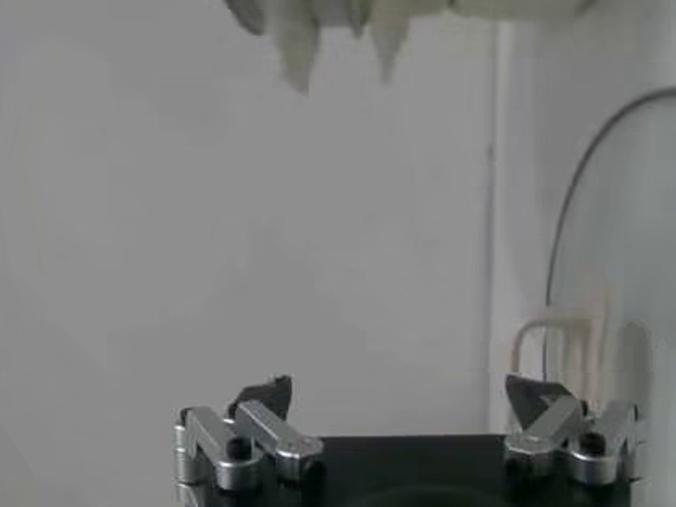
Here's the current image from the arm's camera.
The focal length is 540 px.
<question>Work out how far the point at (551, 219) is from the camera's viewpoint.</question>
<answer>~431 millimeters</answer>
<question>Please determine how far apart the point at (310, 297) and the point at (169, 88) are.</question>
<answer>~306 millimeters</answer>
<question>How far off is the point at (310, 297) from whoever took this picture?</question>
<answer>~680 millimeters</answer>
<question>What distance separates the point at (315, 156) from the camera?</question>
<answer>~659 millimeters</answer>
